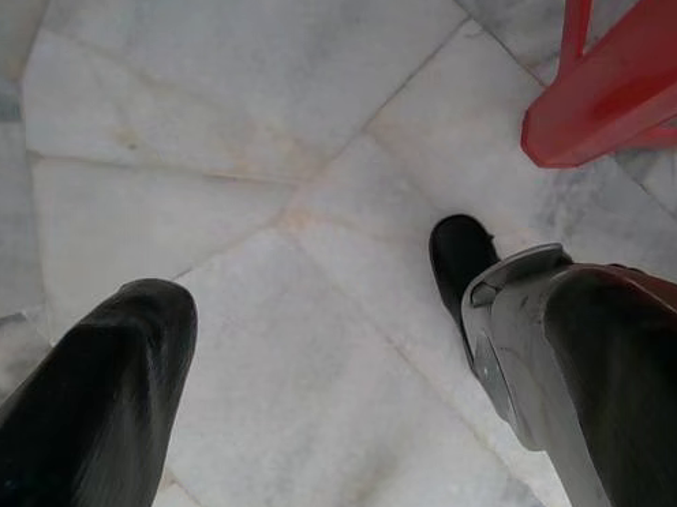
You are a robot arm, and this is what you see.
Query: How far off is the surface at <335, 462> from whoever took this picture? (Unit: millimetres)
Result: The range from the camera to the surface at <335, 462> is 656 millimetres.
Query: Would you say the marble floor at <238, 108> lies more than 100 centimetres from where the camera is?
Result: No
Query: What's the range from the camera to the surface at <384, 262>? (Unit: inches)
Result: In this image, the depth of the surface at <384, 262> is roughly 25.2 inches.
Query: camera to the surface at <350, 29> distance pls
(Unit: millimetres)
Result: From the viewpoint of this photo, the surface at <350, 29> is 634 millimetres away.
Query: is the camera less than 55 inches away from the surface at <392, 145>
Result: Yes
